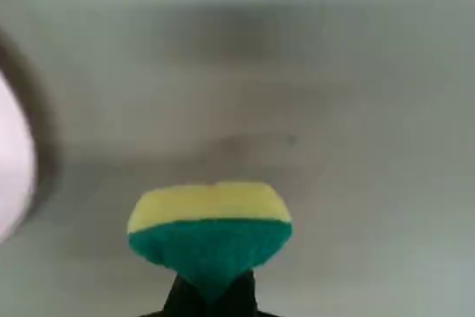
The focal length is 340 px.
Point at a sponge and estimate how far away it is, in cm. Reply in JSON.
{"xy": [213, 232], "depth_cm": 13.2}
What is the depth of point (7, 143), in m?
0.217
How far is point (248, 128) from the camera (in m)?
0.232
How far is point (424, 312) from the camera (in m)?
0.338
